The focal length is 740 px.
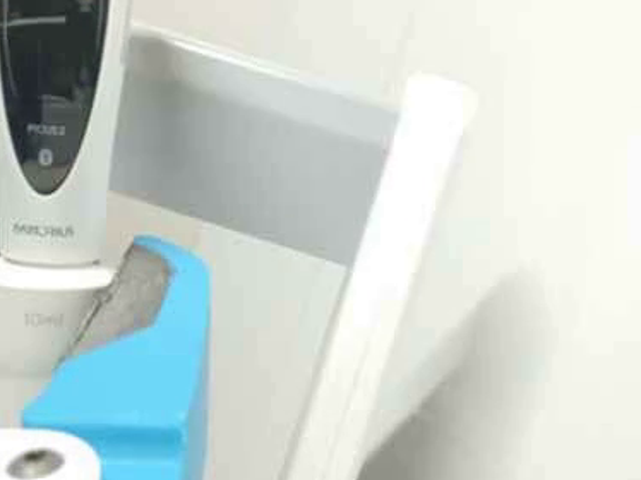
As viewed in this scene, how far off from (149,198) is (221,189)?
2.3cm

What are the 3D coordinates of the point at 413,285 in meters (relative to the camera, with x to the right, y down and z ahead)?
(0.028, 0.013, 0.227)

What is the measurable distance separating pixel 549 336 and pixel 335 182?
0.10 metres

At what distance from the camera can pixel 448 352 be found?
1.016 feet

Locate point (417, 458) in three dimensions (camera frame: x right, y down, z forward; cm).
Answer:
(4.0, 9.1, 32.2)

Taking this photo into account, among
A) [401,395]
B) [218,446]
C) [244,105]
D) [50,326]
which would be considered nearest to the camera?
[50,326]

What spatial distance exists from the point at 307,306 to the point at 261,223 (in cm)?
16.1

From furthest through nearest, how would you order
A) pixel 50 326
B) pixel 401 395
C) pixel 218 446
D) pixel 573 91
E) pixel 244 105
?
pixel 218 446 → pixel 401 395 → pixel 573 91 → pixel 244 105 → pixel 50 326

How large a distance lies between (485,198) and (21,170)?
209 mm

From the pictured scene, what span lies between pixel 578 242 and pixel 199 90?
137 millimetres

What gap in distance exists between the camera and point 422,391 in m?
0.32

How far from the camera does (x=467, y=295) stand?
0.30 meters

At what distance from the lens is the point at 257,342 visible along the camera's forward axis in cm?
42.7

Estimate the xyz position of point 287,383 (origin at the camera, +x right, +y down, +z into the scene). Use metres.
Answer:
(-0.018, 0.074, 0.394)

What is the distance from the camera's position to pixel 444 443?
1.013 ft

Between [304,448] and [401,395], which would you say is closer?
[304,448]

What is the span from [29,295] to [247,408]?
1.060ft

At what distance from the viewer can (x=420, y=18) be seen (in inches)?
13.28

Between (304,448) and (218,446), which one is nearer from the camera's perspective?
(304,448)

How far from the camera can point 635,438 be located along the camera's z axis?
240 mm

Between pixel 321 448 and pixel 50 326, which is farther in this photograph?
pixel 321 448

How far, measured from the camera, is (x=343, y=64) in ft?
1.27

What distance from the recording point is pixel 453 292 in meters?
0.31
